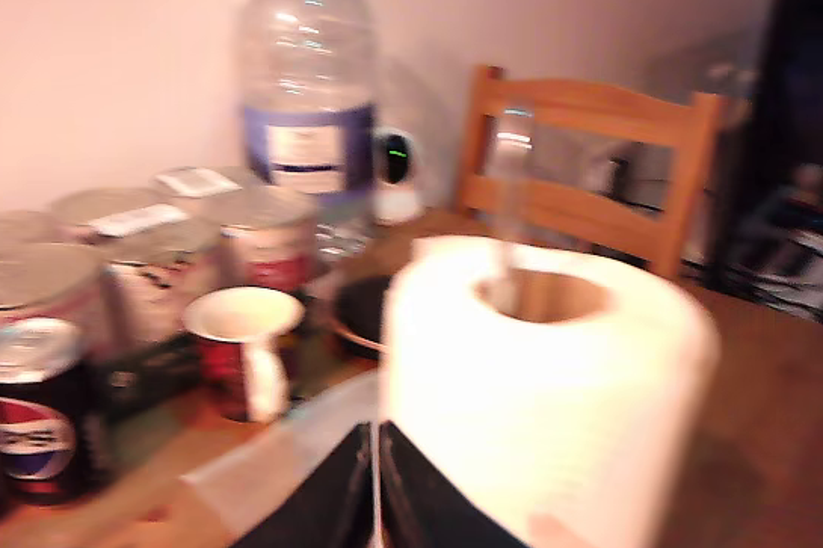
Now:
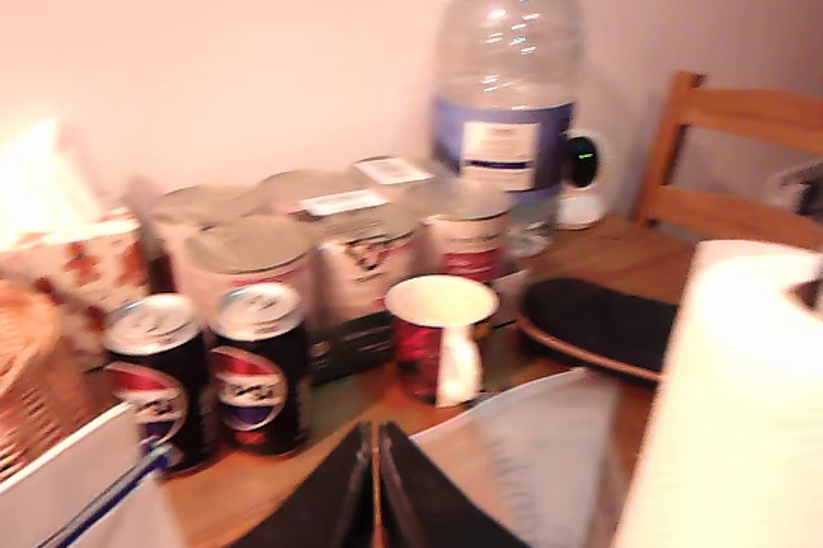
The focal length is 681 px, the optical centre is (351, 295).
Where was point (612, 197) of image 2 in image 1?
[431, 190]
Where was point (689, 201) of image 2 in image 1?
[500, 188]
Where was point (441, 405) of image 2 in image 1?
[252, 420]
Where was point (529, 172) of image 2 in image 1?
[339, 174]
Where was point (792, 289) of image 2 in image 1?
[477, 285]
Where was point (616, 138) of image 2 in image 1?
[430, 132]
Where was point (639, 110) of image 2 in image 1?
[450, 104]
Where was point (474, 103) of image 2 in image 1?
[277, 107]
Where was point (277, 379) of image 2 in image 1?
[59, 422]
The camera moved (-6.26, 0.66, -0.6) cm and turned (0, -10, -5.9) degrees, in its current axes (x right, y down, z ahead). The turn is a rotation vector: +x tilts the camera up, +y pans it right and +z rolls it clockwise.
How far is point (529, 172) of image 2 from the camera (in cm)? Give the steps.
Match in image 1: (339, 174)
Lens distortion: small
With the camera's turn undone = (339, 174) rotated by (0, 10, 5.9) degrees = (471, 178)
Disparity in x = 471 − 529 = -58 px
Pixels from centre = 471 − 351 = 120 px
Depth = (focal length × move right − pixels from centre × move ahead) ÷ disparity = (681 × (-6.26) − 120 × (-0.6)) ÷ (-58) = (-4263.06 − (-72)) ÷ (-58) = -4191.06 ÷ (-58) = 72.3 cm
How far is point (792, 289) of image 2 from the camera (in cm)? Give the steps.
Match in image 1: (477, 285)
Lens distortion: small
With the camera's turn undone = (477, 285) rotated by (0, 10, 5.9) degrees = (606, 304)
Disparity in x = 606 − 792 = -186 px
Pixels from centre = 606 − 351 = 255 px
Depth = (focal length × move right − pixels from centre × move ahead) ÷ disparity = (681 × (-6.26) − 255 × (-0.6)) ÷ (-186) = (-4263.06 − (-153)) ÷ (-186) = -4110.06 ÷ (-186) = 22.1 cm
